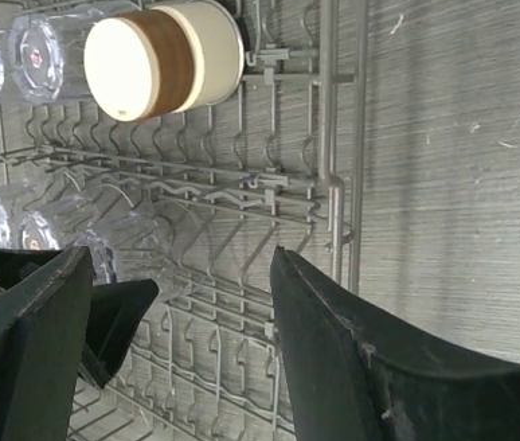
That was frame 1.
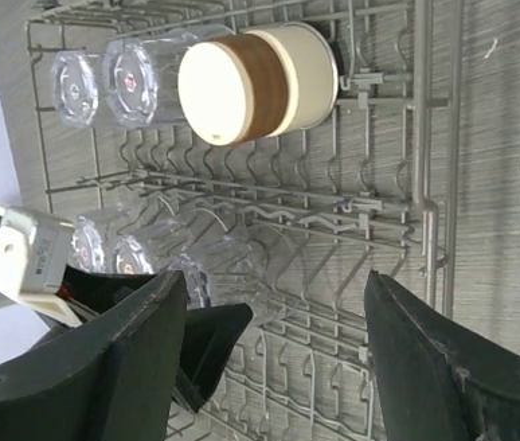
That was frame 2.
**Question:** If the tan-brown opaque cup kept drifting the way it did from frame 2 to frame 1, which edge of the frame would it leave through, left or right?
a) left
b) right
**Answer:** a

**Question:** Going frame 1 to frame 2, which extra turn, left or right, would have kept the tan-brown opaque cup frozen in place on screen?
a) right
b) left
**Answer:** a

